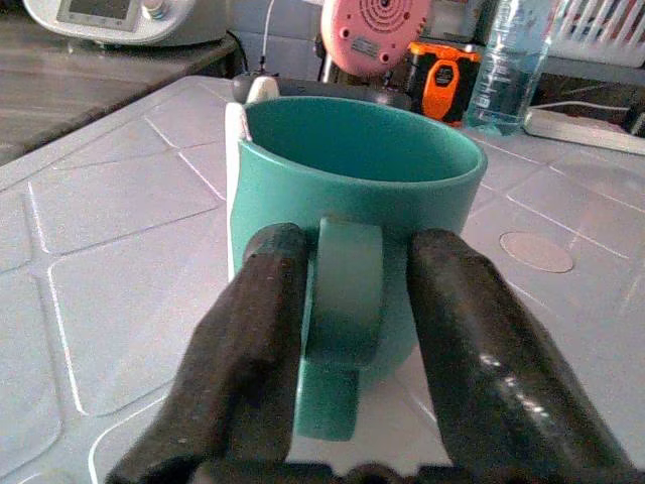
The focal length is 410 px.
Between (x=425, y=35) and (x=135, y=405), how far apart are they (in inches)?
21.35

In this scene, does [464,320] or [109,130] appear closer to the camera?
[464,320]

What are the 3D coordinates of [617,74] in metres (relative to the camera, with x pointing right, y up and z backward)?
(0.384, 0.209, -0.524)

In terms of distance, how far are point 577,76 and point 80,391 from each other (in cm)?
63.0

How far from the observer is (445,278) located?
7.5cm

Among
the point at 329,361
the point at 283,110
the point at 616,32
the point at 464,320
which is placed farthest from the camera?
the point at 616,32

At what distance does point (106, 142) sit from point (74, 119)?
6.4 centimetres

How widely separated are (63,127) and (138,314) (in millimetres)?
255

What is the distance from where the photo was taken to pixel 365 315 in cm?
8.3

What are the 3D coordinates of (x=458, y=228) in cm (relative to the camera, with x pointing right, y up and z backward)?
(4.0, 0.2, -11.9)

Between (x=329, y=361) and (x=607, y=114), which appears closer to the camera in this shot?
(x=329, y=361)

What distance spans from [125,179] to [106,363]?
160 millimetres

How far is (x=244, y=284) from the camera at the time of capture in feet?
0.23

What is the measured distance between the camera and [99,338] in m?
0.16

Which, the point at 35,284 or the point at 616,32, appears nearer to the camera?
the point at 35,284

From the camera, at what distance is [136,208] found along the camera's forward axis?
244 millimetres

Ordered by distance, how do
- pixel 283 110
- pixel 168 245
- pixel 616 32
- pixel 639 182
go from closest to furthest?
pixel 283 110 → pixel 168 245 → pixel 639 182 → pixel 616 32

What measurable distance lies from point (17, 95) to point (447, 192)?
1.492 feet

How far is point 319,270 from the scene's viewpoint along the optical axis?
8.6 cm

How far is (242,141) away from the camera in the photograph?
0.368ft

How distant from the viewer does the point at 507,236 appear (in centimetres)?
27.1

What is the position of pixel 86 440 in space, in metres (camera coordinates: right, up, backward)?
(-0.071, -0.062, -0.124)

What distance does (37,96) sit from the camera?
1.310 ft
